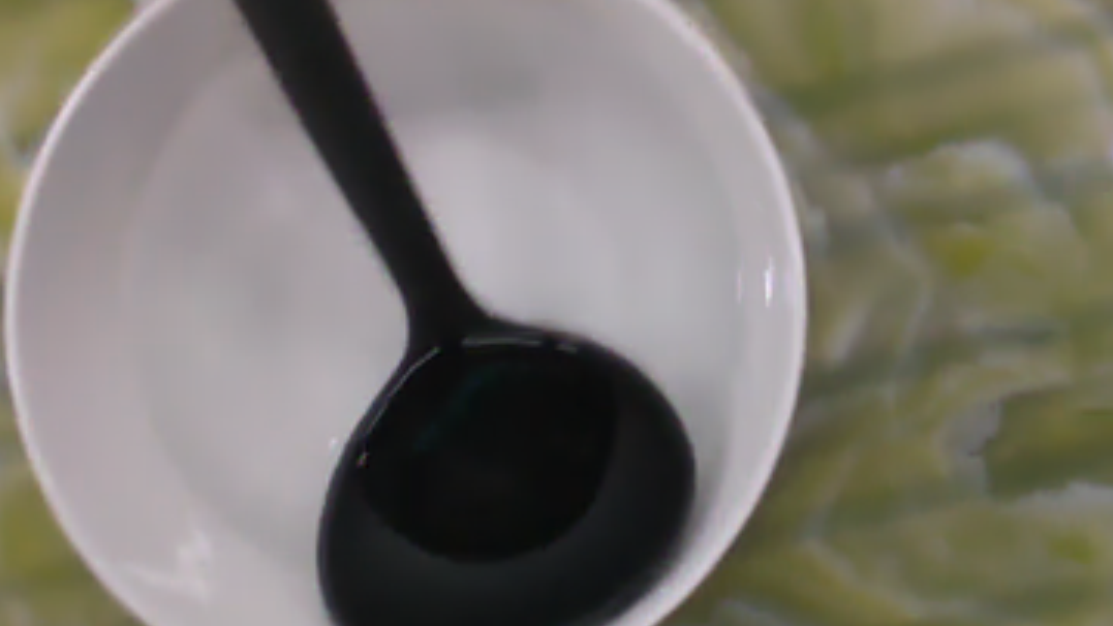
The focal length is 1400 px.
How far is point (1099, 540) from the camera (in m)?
0.415
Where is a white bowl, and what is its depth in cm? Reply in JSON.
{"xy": [206, 305], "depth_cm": 37.0}
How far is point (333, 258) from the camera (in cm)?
38.3
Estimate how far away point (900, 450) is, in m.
0.411
